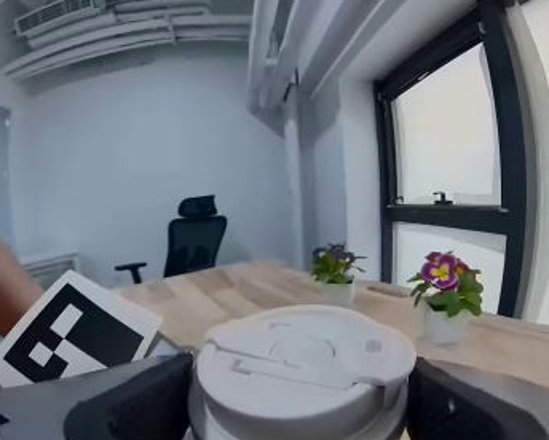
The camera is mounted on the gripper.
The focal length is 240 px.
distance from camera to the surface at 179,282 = 33.3 in
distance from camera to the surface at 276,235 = 100.5 in
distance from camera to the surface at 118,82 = 89.9 in
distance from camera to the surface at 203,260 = 69.5 in
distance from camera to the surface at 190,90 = 94.1 in
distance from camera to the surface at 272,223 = 100.1 in
